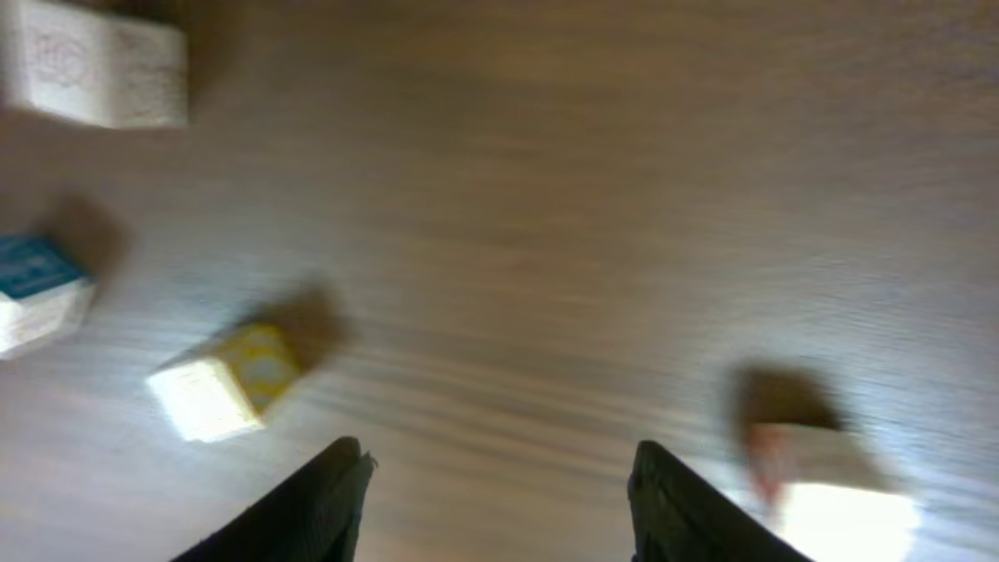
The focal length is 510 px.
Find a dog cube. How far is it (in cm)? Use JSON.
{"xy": [47, 288], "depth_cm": 19.5}
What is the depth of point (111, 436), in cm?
24.0
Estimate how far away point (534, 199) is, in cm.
16.3
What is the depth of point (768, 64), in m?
0.14
